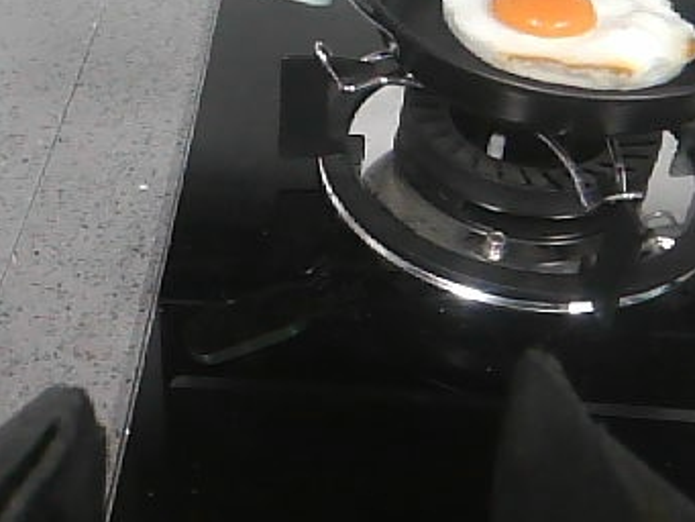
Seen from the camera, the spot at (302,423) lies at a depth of 343 mm.
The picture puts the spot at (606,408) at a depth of 358 mm.
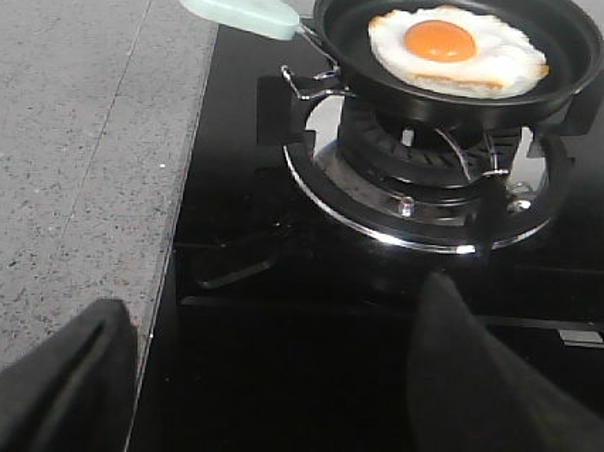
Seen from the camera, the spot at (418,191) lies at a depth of 400 mm.
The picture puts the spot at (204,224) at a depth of 392 mm.
